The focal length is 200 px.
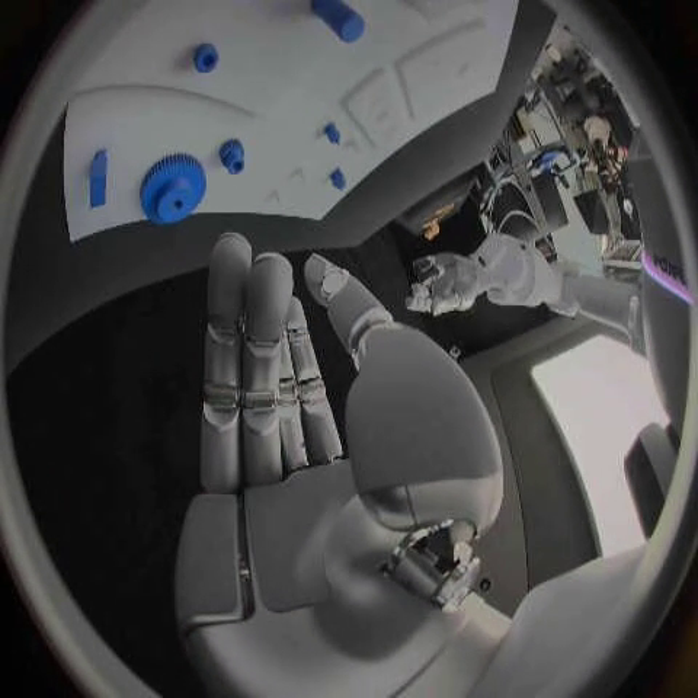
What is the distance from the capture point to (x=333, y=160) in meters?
0.223

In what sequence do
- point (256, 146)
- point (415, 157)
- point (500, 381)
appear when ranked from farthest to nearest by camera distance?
point (500, 381) → point (415, 157) → point (256, 146)

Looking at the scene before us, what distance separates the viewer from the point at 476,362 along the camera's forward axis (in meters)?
2.366

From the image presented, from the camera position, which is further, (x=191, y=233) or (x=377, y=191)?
(x=377, y=191)

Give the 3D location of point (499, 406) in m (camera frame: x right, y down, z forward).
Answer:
(1.783, 0.533, 1.789)

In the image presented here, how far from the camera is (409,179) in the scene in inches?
16.09

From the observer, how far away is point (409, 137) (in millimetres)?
235

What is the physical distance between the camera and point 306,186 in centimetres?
24.8

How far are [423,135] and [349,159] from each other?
0.512 feet

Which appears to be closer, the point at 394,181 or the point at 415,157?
the point at 415,157

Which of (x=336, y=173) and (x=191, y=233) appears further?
(x=336, y=173)

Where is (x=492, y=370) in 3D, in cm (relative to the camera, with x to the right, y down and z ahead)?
(191.2, 22.5, 209.3)

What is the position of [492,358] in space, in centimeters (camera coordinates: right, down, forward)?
(197.7, 10.9, 216.9)

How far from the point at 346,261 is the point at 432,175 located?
884 millimetres

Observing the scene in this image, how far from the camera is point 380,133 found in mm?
202

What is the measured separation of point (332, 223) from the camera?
44.3cm

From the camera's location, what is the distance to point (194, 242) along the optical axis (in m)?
0.205

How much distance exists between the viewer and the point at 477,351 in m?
2.520

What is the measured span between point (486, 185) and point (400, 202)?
3.341ft

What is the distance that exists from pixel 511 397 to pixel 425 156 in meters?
2.340

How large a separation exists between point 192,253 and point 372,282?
1463mm

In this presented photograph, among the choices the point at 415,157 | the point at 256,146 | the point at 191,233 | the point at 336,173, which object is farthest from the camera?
the point at 415,157

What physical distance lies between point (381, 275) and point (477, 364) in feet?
5.742
